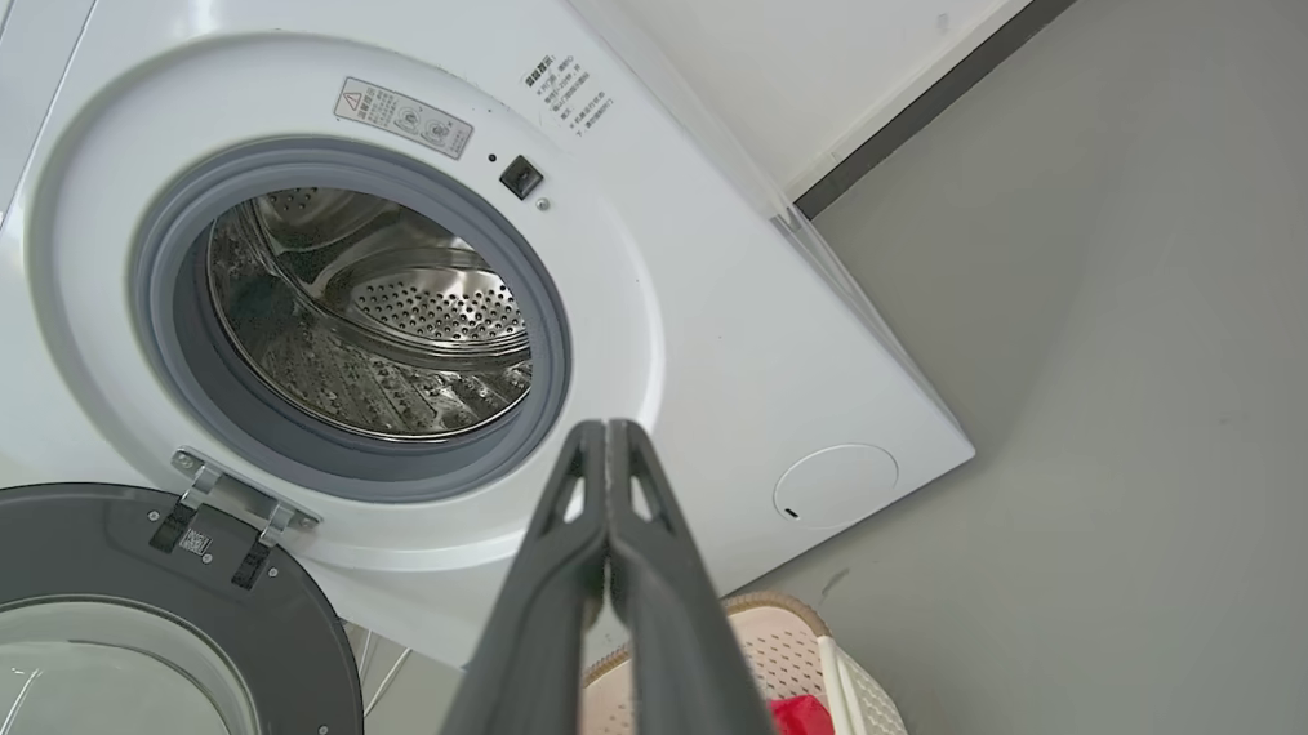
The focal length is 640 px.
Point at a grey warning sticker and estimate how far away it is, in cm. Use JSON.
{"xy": [374, 105], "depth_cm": 39.5}
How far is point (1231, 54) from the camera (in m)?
0.61
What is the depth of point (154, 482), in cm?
57.4
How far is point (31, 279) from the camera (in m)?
0.45
